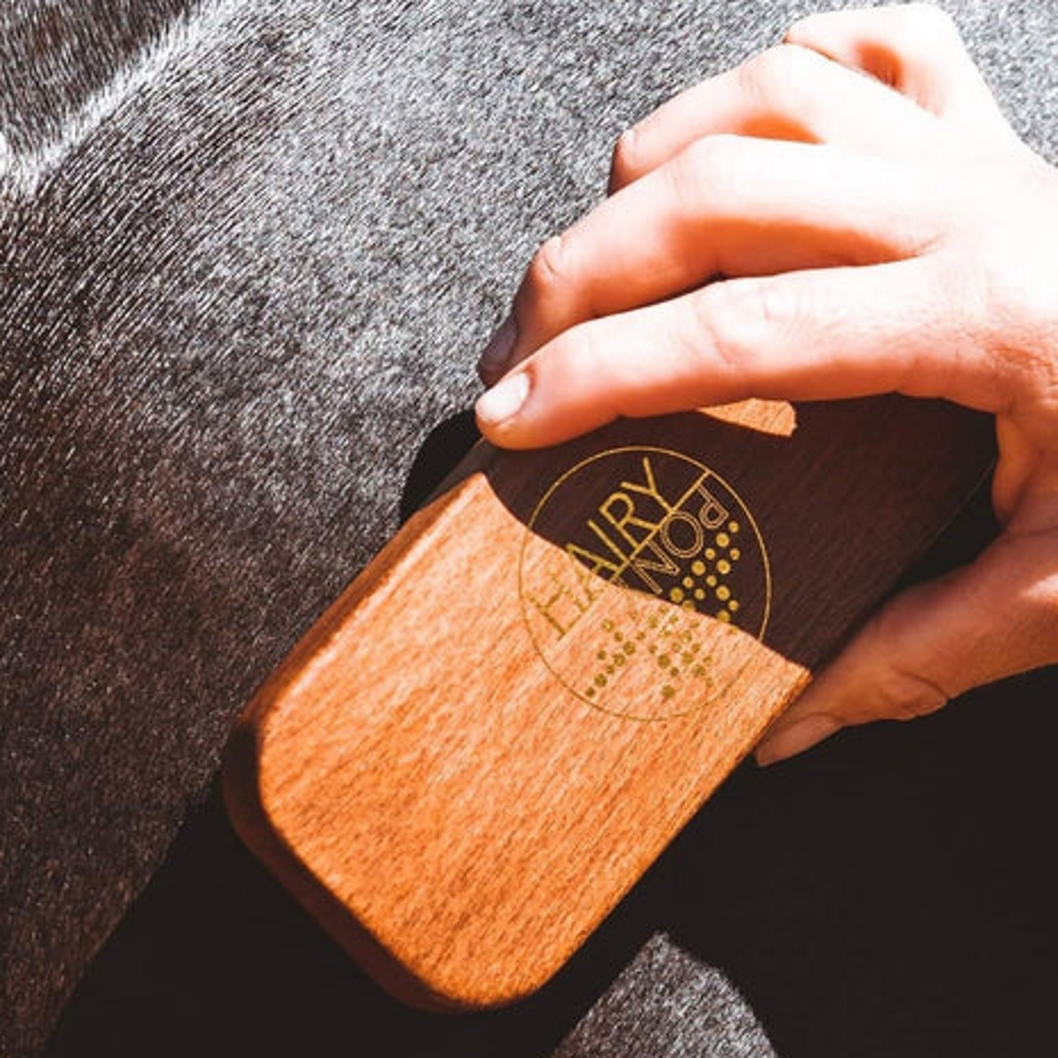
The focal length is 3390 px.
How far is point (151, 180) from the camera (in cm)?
63.5
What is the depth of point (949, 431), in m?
0.629
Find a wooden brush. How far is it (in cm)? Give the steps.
Location: (569, 674)
Endpoints: (299, 893), (938, 403)
Apparent size = √((938 - 299)² + (893 - 403)²) = 805 px
Real size ≈ 14.5 cm
Depth = focal length · real size / apparent size = 3390 · 14.5 / 805 = 61.1 cm
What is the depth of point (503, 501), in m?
0.613
